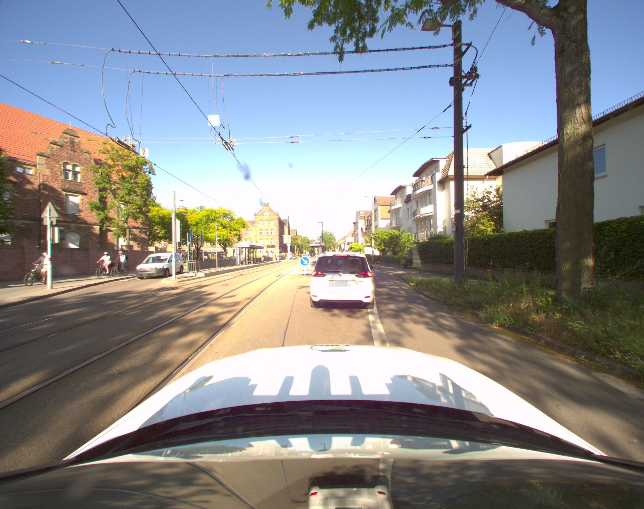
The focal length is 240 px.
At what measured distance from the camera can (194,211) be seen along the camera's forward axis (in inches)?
2313

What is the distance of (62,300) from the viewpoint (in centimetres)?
904

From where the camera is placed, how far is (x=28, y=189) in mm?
27868

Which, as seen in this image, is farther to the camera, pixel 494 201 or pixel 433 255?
pixel 494 201

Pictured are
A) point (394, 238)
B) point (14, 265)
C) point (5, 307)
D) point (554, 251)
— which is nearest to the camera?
point (554, 251)

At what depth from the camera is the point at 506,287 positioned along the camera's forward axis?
5.85 meters

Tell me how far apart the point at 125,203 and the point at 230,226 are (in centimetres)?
2532

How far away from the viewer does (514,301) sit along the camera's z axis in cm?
541

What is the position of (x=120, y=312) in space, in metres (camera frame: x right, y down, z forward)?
(-5.97, 1.70, 6.99)

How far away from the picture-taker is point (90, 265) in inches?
790

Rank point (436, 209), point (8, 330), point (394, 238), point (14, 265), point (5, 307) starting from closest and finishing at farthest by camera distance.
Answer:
1. point (8, 330)
2. point (5, 307)
3. point (14, 265)
4. point (436, 209)
5. point (394, 238)

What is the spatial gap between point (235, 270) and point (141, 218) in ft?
61.3

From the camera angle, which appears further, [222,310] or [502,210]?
[502,210]

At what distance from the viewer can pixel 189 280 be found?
15656 millimetres

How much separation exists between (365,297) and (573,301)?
3.81 metres

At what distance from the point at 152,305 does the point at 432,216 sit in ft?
83.2

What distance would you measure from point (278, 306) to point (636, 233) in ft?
31.7

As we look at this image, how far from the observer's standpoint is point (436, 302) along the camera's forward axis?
25.5 feet

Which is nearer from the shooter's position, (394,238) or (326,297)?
(326,297)

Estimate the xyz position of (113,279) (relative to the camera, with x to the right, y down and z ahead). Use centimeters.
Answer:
(-1422, 176, 1610)

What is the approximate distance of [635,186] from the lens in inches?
390

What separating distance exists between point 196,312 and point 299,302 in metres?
2.91

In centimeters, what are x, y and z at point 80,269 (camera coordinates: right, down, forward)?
(-1967, 126, 1927)
